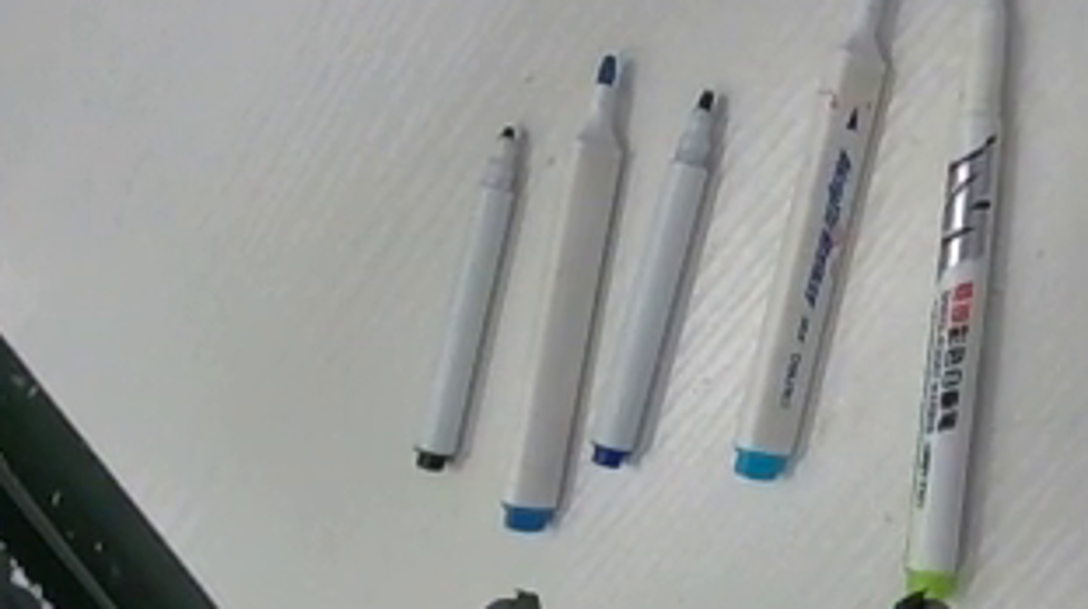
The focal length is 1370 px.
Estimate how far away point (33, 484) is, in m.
0.426
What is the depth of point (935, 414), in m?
0.279
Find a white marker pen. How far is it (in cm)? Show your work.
Pixel: (582, 239)
Edges: (527, 529), (618, 65)
Size in the image = sqrt((618 - 527)**2 + (529 - 65)**2) = 473 px
Physical size ~ 10.9 cm
Depth = focal length * physical size / size in the image = 1370 * 10.9 / 473 = 31.6 cm
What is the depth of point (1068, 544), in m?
0.276
